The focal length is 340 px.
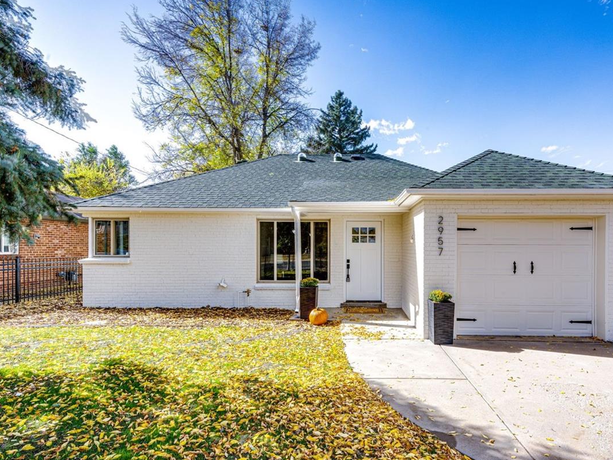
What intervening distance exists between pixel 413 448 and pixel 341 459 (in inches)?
25.6

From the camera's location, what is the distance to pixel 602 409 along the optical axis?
3.17 meters

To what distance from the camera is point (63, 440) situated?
3.29 metres

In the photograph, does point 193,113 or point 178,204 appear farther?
point 193,113

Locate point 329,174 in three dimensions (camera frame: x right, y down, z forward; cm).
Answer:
(96, -189, 1190)

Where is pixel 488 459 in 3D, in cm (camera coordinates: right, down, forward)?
(155, 194, 255)

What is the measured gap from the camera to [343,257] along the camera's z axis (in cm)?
936

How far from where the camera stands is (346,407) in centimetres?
357

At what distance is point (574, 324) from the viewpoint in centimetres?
580

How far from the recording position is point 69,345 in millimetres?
6463

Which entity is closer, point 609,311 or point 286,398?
point 286,398

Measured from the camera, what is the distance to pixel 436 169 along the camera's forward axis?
1245cm

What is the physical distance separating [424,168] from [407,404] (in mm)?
9926

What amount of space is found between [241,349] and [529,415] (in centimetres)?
437

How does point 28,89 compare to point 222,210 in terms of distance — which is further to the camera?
point 222,210

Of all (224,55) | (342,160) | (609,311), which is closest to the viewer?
(609,311)

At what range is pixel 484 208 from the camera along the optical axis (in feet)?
19.8

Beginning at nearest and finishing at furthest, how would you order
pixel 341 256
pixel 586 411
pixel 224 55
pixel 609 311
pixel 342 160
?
1. pixel 586 411
2. pixel 609 311
3. pixel 341 256
4. pixel 342 160
5. pixel 224 55

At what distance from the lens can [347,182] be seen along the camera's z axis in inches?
432

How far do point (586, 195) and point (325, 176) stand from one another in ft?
25.3

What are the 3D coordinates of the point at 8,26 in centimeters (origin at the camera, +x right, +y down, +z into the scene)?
(-427, -297, 587)

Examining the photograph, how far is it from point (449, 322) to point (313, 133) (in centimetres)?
1920

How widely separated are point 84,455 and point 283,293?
22.0 ft
